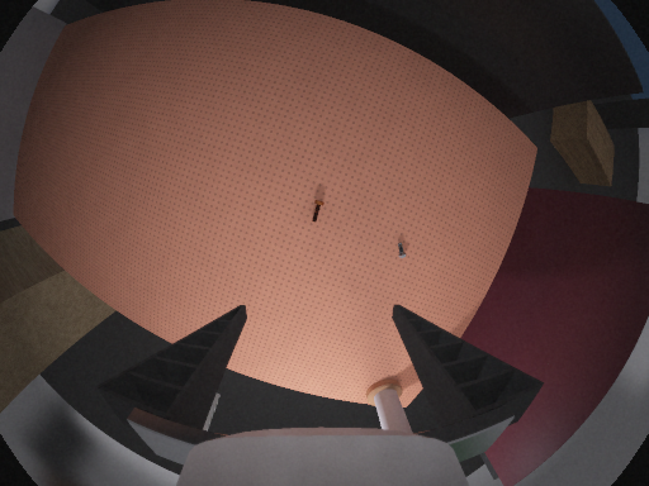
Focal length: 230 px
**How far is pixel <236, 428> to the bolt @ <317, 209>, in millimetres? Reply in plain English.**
Roughly 2025 mm in a straight line.

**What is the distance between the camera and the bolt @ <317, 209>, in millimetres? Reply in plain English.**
Maybe 370 mm.

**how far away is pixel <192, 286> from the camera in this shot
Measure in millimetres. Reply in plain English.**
Close to 401 mm.

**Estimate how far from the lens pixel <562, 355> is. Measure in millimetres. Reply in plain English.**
The depth is 316 mm.

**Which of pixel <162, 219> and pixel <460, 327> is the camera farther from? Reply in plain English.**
Pixel <460, 327> is further away.

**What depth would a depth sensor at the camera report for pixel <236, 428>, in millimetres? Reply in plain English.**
Roughly 1407 mm from the viewpoint.

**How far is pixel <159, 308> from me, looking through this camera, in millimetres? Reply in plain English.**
Pixel <159, 308> sits about 410 mm away.

